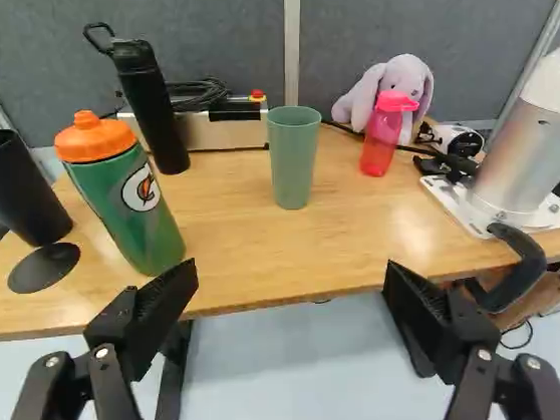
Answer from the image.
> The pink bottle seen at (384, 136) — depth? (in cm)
48.4 cm
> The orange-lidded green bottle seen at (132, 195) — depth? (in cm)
27.6 cm
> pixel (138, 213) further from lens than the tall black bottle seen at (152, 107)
No
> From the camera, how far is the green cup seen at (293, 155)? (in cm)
38.3 cm
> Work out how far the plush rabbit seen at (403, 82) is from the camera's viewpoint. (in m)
0.543 m
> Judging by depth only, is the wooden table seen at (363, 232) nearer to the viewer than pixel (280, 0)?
Yes
